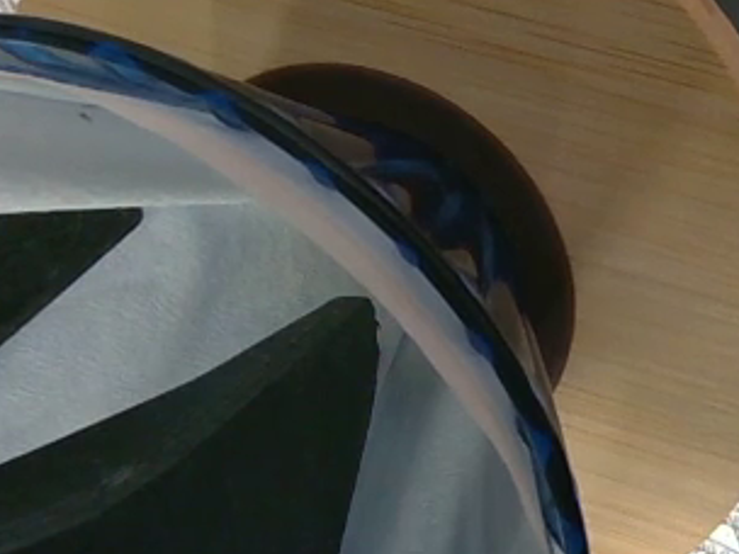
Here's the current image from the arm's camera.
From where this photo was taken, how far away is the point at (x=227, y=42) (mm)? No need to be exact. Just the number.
143
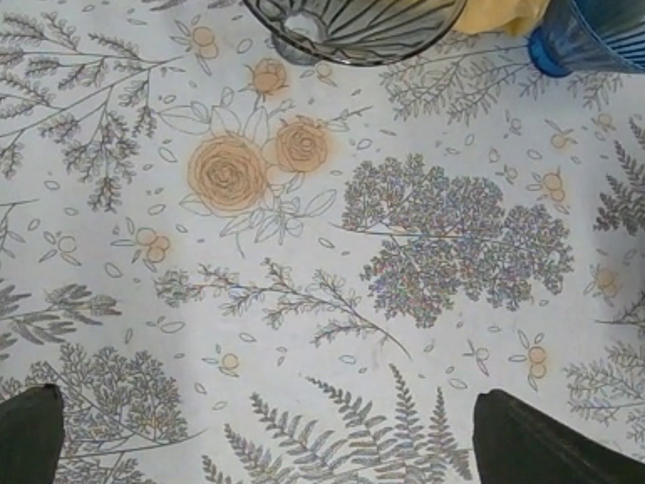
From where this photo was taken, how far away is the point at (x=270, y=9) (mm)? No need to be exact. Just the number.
365
